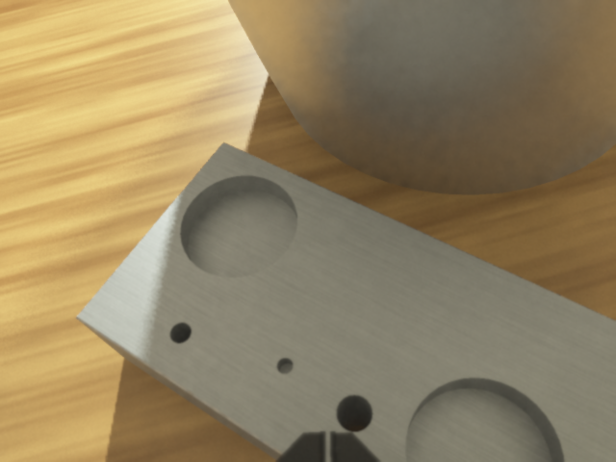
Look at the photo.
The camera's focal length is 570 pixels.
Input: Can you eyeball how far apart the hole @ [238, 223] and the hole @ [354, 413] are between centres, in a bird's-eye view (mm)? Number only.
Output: 62
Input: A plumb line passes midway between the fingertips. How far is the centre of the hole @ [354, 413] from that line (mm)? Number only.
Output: 11
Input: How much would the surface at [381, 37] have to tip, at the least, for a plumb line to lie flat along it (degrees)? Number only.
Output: 9
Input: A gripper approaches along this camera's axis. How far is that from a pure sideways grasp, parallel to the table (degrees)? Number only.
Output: 59
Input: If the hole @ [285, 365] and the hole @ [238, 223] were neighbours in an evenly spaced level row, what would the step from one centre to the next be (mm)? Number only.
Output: 44
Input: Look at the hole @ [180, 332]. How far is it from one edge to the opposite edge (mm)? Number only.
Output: 6
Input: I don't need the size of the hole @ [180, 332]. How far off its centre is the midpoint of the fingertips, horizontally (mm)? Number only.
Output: 50
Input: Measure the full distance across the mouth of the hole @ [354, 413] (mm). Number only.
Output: 9
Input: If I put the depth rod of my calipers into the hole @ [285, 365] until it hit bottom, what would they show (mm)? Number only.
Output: 5
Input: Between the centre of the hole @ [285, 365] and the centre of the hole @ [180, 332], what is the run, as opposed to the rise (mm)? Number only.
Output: 29
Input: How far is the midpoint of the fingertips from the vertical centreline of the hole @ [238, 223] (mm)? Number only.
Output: 68
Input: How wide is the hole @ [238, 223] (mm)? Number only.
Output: 34
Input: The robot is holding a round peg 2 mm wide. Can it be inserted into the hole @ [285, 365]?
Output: Yep
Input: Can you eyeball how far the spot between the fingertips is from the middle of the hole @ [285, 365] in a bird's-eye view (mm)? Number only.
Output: 24
